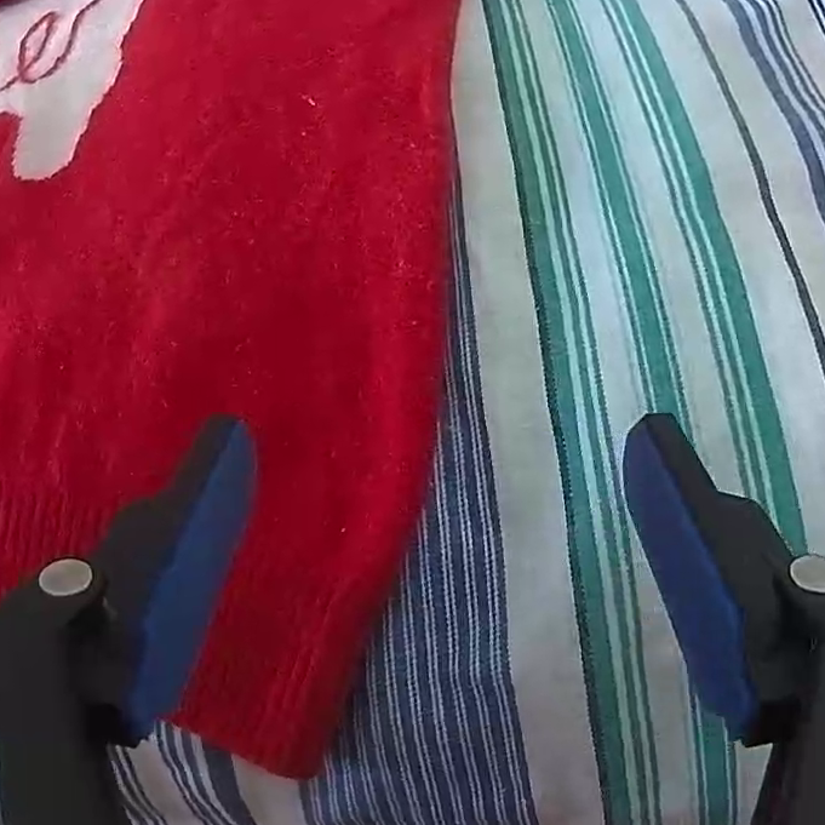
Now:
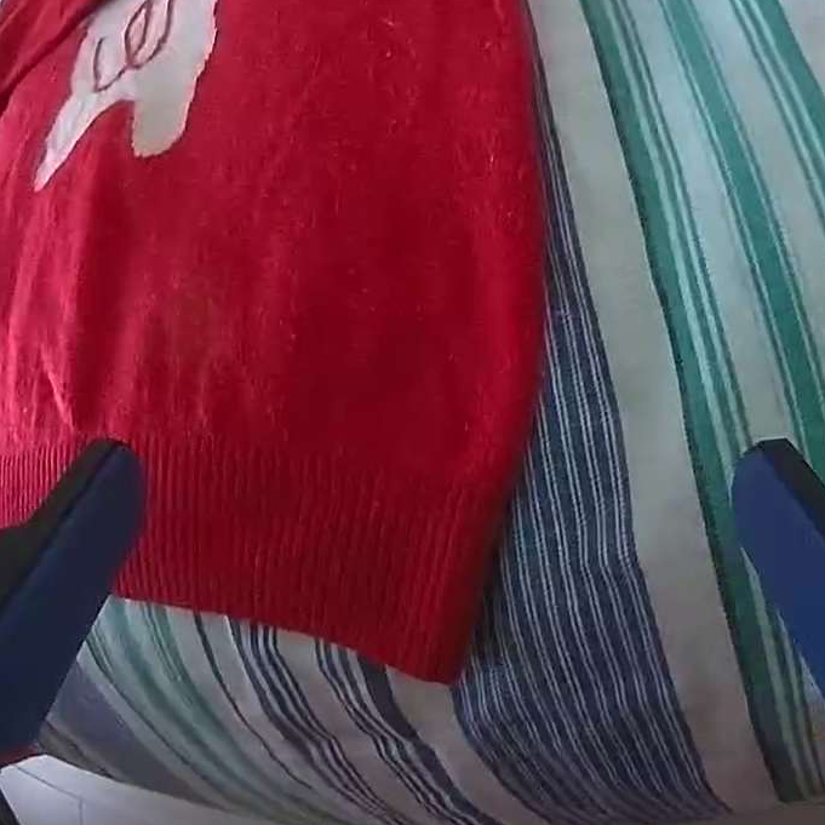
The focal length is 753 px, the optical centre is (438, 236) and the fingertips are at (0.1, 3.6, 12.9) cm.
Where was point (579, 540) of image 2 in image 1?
[451, 653]
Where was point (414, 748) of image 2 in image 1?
out of view
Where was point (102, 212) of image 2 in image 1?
out of view
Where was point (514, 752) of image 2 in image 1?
out of view
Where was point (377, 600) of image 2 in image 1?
[234, 689]
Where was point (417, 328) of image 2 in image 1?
[302, 419]
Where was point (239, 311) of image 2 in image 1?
[108, 366]
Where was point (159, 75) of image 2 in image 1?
[51, 96]
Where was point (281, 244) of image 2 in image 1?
[164, 304]
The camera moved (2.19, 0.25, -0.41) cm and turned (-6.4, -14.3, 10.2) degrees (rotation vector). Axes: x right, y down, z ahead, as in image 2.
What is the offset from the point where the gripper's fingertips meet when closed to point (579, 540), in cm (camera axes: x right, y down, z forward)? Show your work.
Match in image 1: (451, 653)
Lens distortion: significant, but it mostly cancels in the depth
Without the rotation = (451, 653) rotated by (6.4, 14.3, -10.2) degrees = (704, 540)
Parallax in x = 704 - 579 = 125 px
Pixels from centre = 704 - 438 = 266 px
Depth = (focal length * move right - pixels from centre * move ahead) / parallax = (753 * 2.19 - 266 * (-0.41)) / 125 = (1649.07 - (-109.06)) / 125 = 1758.13 / 125 = 14.1 cm
Right of the camera: about 2.8 cm
Down from the camera: about 6.1 cm
Offset = (right, down, depth) - fingertips = (2.8, 6.1, 14.1) - (0.1, 3.6, 12.9) = (2.7, 2.5, 1.2) cm
Between the fingers? no
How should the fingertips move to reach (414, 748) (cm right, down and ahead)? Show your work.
Match in image 1: out of view, so can't triangulate
Depth: about 15.5 cm
Right of the camera: about -0.6 cm
Down from the camera: about 12.7 cm
Offset = (right, down, depth) - fingertips = (-0.6, 12.7, 15.5) - (0.1, 3.6, 12.9) = (-0.7, 9.1, 2.6) cm
Between the fingers? no
